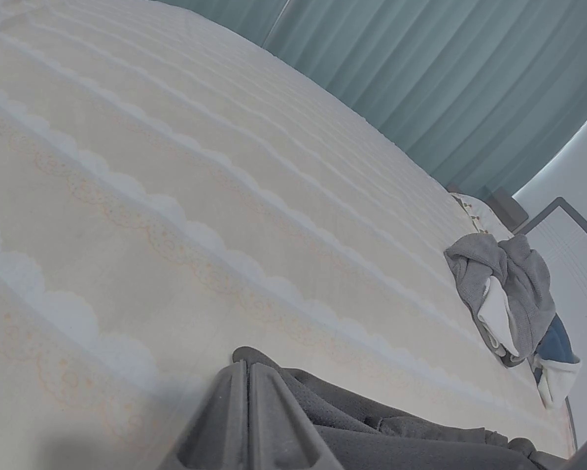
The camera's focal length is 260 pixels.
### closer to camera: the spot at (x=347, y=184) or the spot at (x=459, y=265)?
spot at (x=347, y=184)

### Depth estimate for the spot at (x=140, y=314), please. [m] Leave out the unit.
0.092

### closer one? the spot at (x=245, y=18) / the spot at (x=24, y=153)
spot at (x=24, y=153)

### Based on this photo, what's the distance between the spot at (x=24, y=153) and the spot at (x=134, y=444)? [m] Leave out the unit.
0.160

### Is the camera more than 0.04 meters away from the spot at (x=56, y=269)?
Yes

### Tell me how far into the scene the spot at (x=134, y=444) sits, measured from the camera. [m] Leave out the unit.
0.061

